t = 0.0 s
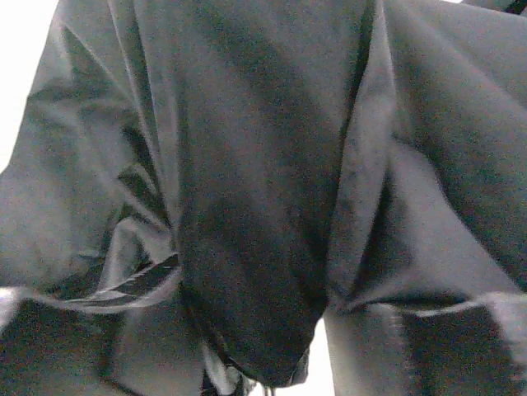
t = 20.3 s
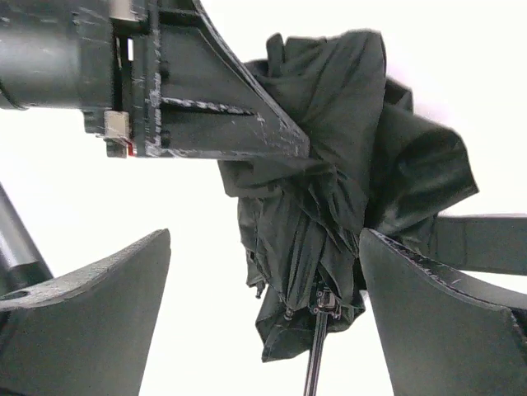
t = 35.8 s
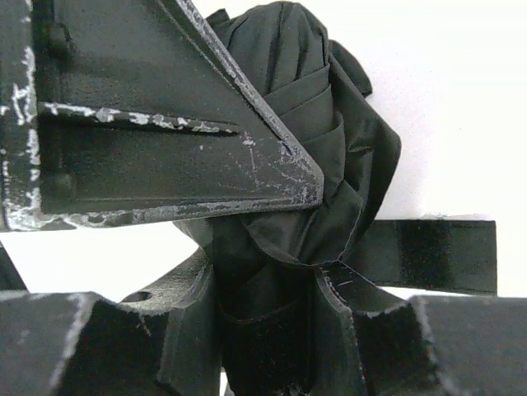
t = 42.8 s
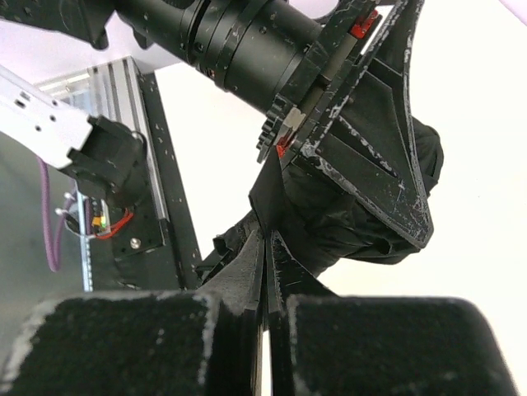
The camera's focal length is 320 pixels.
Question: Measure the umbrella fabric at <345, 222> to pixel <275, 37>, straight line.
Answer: 99 millimeters

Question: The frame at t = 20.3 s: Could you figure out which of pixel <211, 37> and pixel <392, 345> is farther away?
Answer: pixel <211, 37>

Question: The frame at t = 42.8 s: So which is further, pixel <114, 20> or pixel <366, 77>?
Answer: pixel <114, 20>

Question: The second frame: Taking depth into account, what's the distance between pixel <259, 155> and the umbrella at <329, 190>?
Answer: 38 millimeters

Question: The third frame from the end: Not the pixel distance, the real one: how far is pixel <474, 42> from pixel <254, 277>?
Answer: 182 millimeters

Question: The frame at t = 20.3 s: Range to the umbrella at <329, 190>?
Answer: 155 millimeters

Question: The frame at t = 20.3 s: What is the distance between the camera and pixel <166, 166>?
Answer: 254 millimeters

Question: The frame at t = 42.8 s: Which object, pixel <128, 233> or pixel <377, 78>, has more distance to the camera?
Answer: pixel <128, 233>

